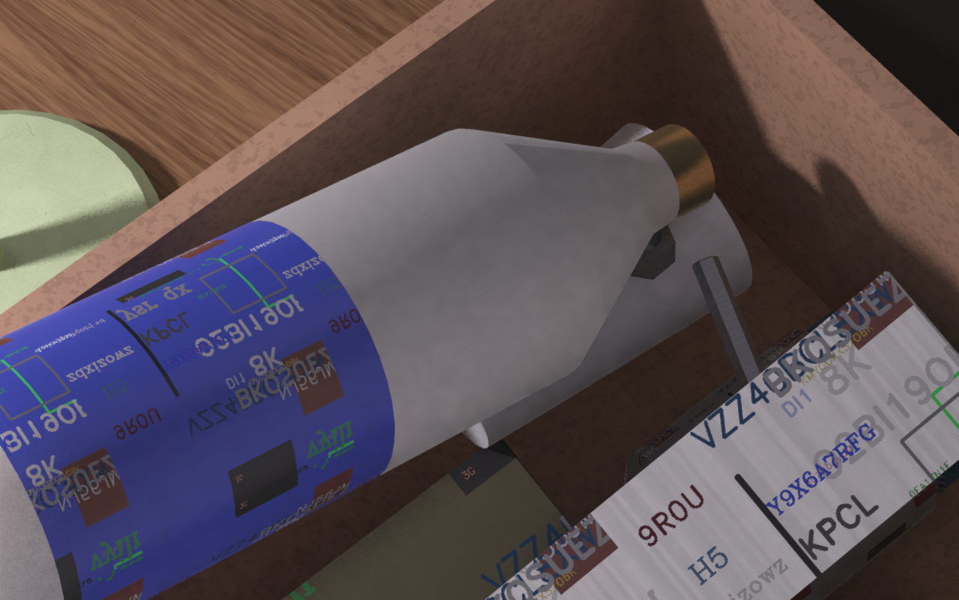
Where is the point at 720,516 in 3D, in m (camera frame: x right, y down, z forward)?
(0.063, 0.057, 0.678)

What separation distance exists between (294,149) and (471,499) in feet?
0.471

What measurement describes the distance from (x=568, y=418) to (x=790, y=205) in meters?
0.116

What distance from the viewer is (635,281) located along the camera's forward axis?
0.888 meters

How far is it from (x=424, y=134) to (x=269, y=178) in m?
0.070

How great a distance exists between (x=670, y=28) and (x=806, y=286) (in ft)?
0.391

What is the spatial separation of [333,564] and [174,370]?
18.0 cm

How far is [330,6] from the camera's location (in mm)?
1076

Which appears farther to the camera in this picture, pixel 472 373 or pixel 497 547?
pixel 497 547

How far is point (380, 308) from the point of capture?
0.766m

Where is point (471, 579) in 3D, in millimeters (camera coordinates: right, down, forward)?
(-3, 97, 897)

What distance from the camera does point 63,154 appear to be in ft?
3.390

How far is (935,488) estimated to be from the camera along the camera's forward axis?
2.936 ft

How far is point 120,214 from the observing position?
1018 millimetres

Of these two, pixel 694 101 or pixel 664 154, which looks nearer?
pixel 664 154

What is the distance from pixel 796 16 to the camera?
0.852 meters

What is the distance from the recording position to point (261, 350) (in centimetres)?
74.7

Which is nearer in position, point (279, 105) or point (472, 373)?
point (472, 373)

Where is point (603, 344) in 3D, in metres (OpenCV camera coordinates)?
(0.043, 0.015, 0.892)

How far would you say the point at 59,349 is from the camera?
734 mm

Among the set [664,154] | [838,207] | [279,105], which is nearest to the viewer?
[664,154]

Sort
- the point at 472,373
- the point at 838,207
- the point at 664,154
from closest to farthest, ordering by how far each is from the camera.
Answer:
the point at 472,373 < the point at 664,154 < the point at 838,207

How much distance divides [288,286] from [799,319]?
0.289 metres
